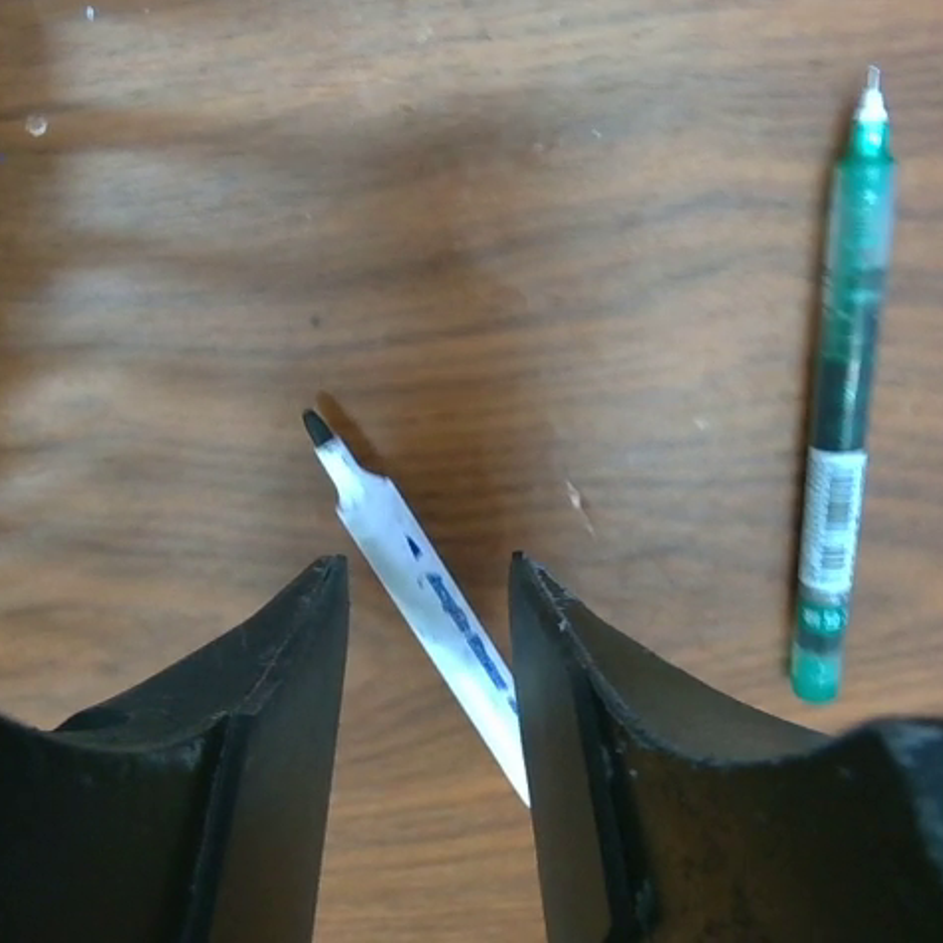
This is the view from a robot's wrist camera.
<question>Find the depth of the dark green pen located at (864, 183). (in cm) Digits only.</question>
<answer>12.9</answer>
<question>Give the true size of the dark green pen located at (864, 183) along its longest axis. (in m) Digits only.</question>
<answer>0.123</answer>
